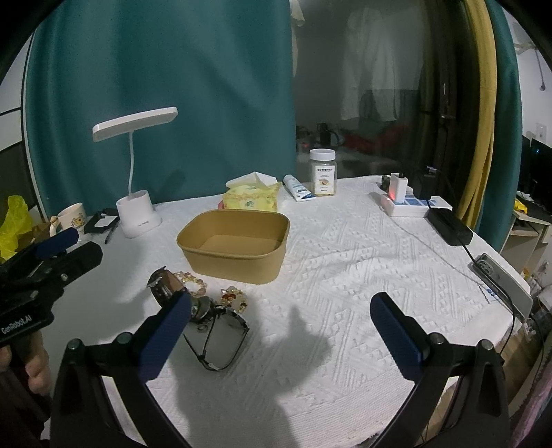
Query: Of the white-lidded jar and the tan tray near (x=233, y=244), which object has the smaller physical size?
Result: white-lidded jar
Query: Using the white-lidded jar as the anchor, which vertical direction in the image is the tan tray near (x=233, y=244)? Answer up or down.
Result: down
Query: Compared with the white-lidded jar, is the white desk lamp on the right or the left in the picture?
Result: left
Query: The tan tray near (x=233, y=244): which way does the white-lidded jar have to move to get there, right or left?
Result: left
